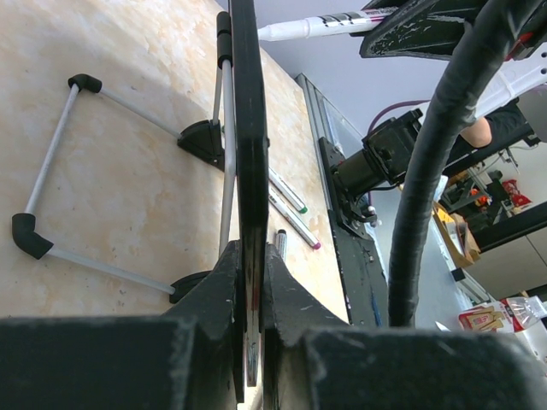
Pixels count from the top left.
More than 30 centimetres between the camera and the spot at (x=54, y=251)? Nope
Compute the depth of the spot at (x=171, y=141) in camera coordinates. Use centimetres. Somewhere near 32.6 centimetres.
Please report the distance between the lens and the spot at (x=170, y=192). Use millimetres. Estimated at 293 millimetres.
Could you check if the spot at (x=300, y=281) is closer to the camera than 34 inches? Yep
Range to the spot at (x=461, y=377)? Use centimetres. Maybe 3.6 centimetres.
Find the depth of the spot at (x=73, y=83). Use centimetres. I'd estimate 26.4 centimetres.
